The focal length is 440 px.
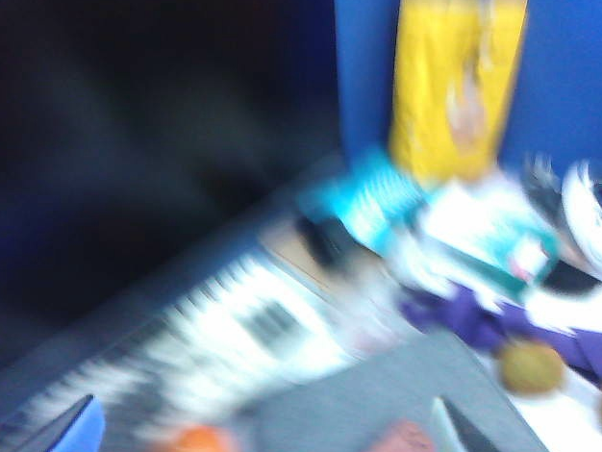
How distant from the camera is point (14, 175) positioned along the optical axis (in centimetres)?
31.4

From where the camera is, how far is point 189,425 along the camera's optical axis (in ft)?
1.64

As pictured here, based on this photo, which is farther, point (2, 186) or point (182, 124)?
point (182, 124)

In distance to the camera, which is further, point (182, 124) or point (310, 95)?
point (310, 95)

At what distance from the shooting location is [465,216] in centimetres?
64.8

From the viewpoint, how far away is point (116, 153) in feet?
1.17

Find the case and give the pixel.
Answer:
(405, 443)

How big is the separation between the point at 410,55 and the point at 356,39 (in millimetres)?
88

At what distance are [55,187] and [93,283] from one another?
0.10 m

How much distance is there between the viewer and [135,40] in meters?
0.33

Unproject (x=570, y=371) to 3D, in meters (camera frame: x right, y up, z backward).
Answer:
(0.311, -0.168, -0.500)

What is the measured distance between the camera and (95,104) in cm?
33.1

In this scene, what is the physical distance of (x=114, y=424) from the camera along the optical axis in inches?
19.93

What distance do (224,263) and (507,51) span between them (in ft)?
1.74

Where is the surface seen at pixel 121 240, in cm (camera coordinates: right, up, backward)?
(-16.1, -1.3, -39.5)

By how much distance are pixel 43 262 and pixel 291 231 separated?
451mm

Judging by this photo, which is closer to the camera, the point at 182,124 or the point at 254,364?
the point at 182,124

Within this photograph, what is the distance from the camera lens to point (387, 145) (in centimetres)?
83.2
